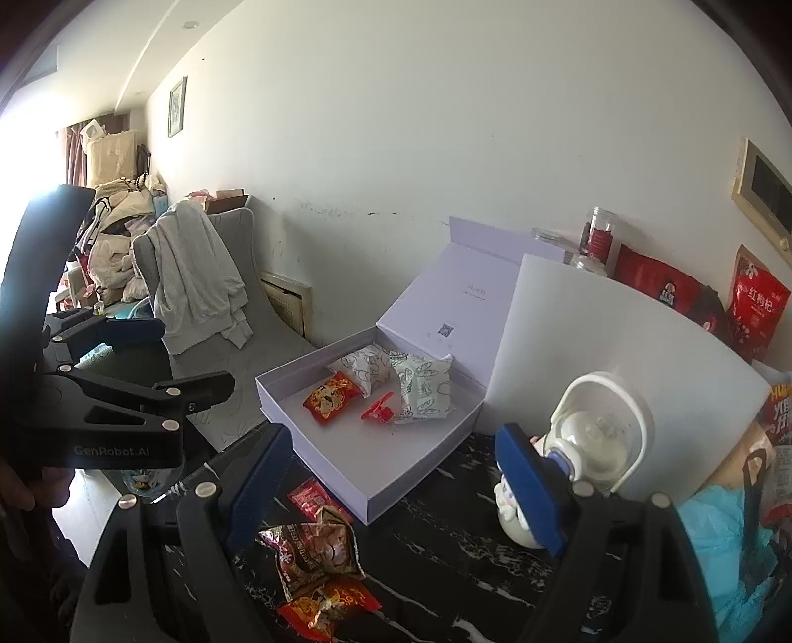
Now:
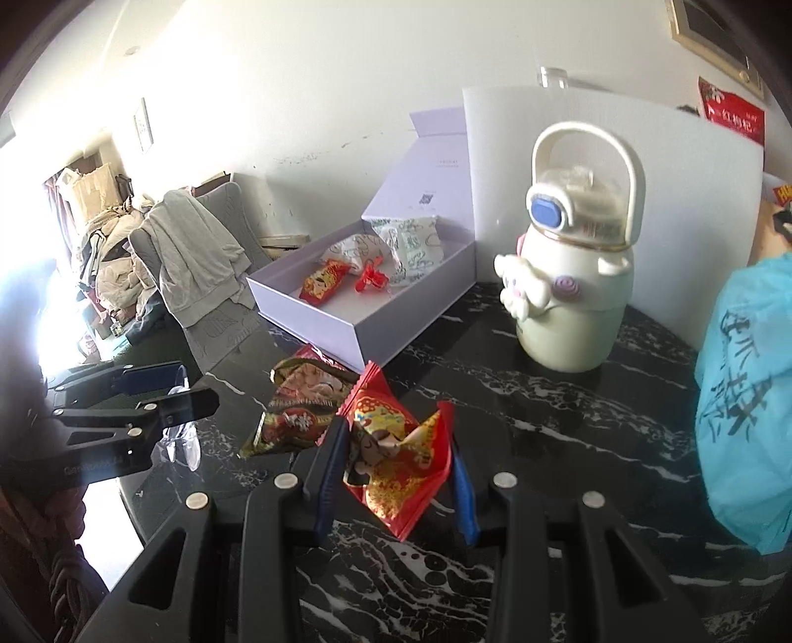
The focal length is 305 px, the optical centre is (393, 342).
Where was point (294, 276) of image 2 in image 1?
[300, 379]
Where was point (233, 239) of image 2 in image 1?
[236, 271]
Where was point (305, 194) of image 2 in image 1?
[318, 247]
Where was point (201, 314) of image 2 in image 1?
[189, 344]
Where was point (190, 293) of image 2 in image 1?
[183, 320]
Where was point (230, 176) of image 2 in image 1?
[247, 199]
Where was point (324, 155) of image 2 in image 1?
[348, 216]
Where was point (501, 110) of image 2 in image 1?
[553, 291]
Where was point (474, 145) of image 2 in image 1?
[514, 317]
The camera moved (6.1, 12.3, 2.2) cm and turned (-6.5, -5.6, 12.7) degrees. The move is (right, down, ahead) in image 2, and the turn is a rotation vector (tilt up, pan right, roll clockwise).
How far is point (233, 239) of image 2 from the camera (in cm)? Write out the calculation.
Match in image 1: (236, 271)
Lens distortion: too large to triangulate
Depth by eye: about 87.9 cm
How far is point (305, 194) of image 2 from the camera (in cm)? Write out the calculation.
Match in image 1: (318, 247)
Lens distortion: too large to triangulate
Depth by eye: about 84.6 cm
